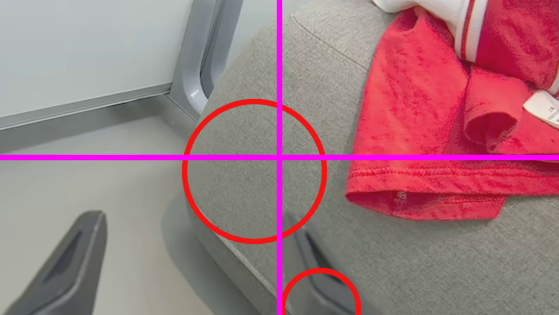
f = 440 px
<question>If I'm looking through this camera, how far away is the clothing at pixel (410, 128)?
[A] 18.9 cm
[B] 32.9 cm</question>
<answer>B</answer>
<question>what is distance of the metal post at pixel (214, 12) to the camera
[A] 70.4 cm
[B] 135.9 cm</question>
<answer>A</answer>
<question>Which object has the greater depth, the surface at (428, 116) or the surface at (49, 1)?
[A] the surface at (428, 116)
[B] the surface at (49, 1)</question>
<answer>B</answer>
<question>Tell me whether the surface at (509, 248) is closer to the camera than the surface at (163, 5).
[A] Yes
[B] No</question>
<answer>A</answer>
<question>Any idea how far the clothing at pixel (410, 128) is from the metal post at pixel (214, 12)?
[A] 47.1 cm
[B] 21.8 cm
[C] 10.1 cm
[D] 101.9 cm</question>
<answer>A</answer>
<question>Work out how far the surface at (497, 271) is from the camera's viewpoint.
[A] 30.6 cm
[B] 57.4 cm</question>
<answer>A</answer>
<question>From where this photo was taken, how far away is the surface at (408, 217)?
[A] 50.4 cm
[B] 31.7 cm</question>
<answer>B</answer>
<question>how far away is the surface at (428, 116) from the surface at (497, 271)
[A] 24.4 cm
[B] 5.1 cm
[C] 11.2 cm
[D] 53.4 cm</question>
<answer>C</answer>
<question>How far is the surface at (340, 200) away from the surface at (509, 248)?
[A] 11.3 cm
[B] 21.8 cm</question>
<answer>A</answer>
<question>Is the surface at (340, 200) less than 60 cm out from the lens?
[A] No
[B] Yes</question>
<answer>B</answer>
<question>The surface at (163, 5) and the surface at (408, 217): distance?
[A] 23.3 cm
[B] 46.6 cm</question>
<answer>B</answer>
